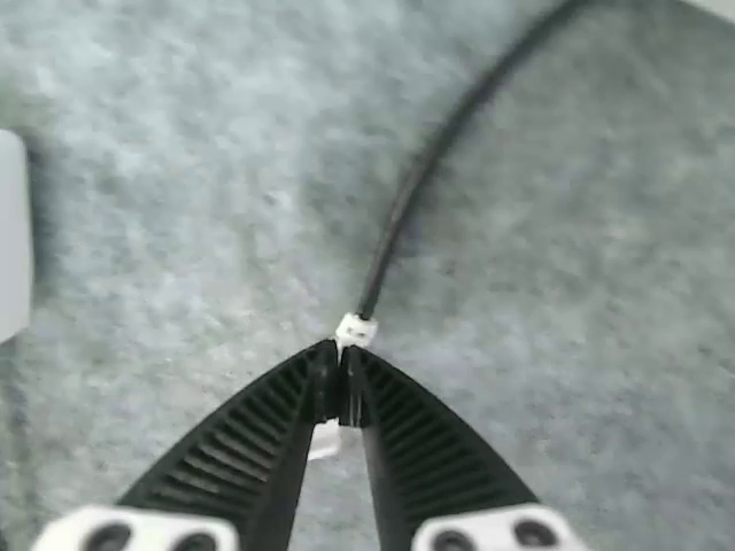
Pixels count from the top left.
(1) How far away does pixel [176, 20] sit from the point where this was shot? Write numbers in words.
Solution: twelve centimetres
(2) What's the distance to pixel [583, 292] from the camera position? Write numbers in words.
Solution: thirteen centimetres
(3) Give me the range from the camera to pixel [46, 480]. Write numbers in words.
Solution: sixteen centimetres
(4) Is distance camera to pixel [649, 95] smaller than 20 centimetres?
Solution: yes
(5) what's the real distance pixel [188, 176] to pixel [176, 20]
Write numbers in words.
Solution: three centimetres
